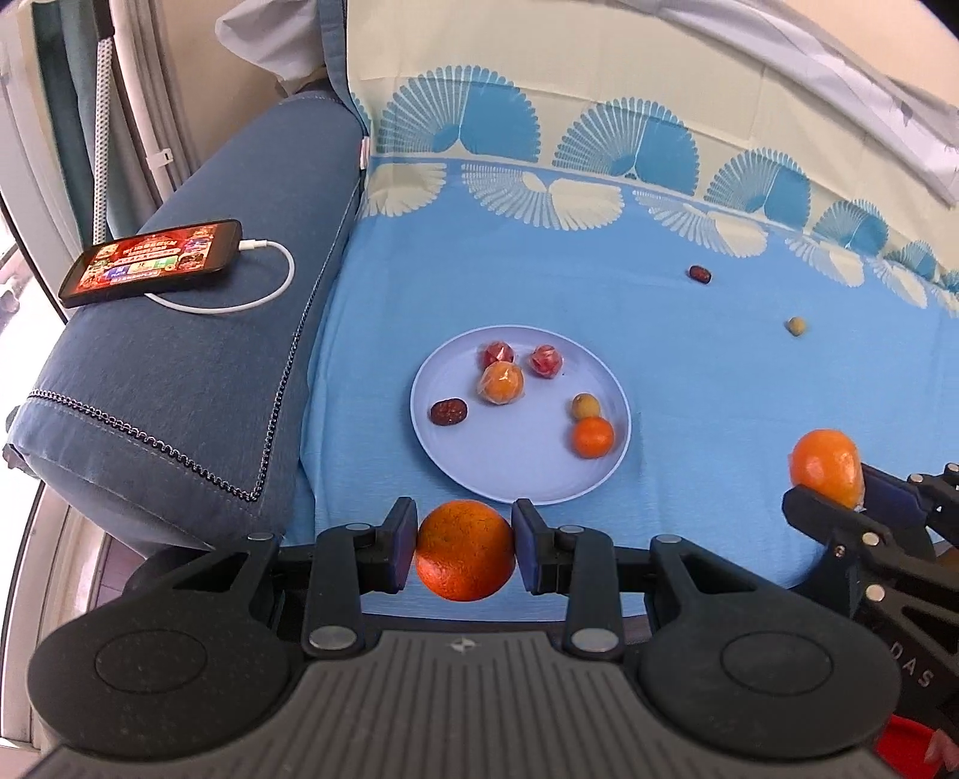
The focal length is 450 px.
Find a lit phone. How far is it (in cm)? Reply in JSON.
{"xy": [153, 262], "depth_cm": 27.3}
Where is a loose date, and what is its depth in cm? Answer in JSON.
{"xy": [699, 274], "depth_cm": 55.8}
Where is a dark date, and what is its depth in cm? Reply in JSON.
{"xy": [448, 412], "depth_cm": 39.1}
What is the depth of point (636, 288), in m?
0.546
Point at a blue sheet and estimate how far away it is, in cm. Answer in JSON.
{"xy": [690, 389], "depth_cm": 44.5}
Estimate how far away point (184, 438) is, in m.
0.241
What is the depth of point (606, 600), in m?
0.071
